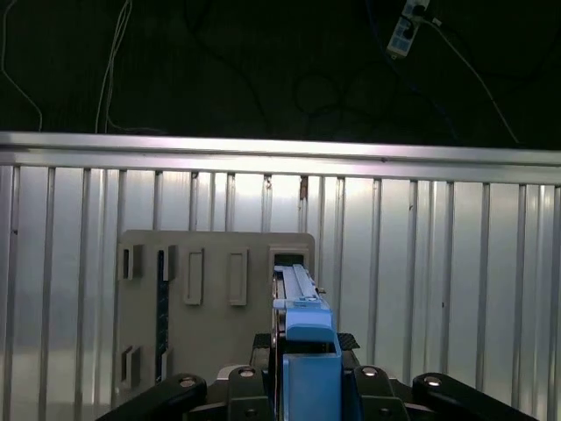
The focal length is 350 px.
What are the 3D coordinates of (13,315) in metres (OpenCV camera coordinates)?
(-0.294, 0.110, 0.381)

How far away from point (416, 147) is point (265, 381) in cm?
33.2

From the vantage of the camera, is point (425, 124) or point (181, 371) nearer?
point (181, 371)

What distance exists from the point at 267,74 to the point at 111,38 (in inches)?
22.85

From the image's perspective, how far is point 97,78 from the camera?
4.043 feet

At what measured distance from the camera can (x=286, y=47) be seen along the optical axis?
1214 mm

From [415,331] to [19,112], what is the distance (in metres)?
1.470

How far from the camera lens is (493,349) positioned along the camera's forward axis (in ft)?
1.230

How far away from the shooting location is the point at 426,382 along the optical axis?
0.107 m

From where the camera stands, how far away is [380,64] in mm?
1212

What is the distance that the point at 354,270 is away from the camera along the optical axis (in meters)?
0.378

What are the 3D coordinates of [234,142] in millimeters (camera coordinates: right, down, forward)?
(-49, -80, 381)

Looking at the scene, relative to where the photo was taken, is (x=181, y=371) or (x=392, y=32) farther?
(x=392, y=32)

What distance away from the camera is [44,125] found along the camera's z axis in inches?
48.56

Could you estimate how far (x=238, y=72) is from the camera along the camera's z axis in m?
1.216

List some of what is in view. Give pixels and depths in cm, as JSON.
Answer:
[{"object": "disk", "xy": [297, 288], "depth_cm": 18.5}]

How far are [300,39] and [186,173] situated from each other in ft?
3.367
